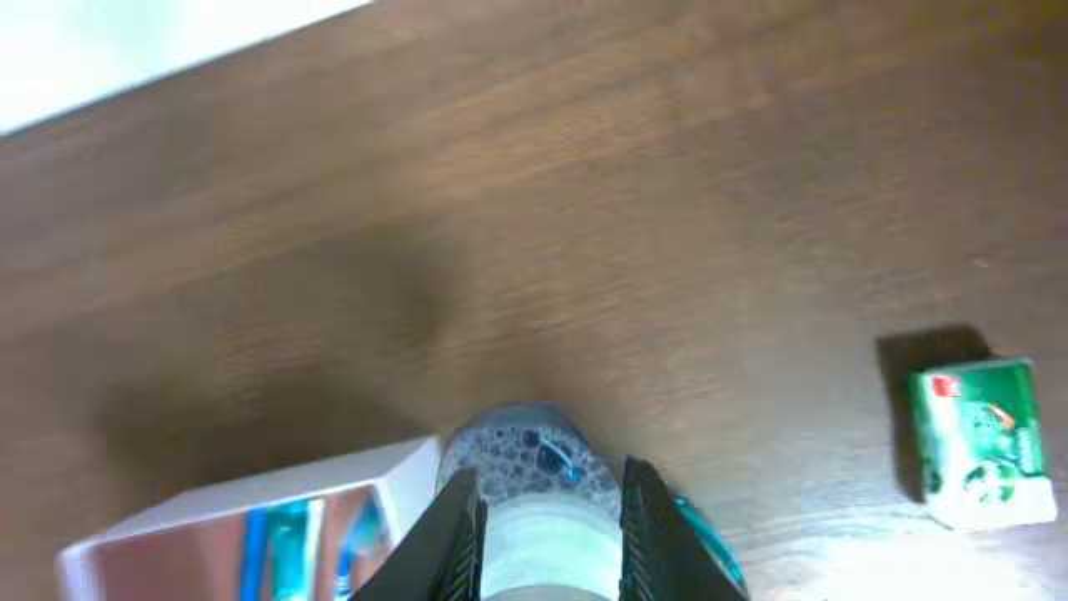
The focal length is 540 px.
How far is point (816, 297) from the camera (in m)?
0.328
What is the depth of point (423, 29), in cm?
36.5
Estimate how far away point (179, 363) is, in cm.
38.8
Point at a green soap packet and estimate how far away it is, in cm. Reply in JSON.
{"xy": [988, 486], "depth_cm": 28.6}
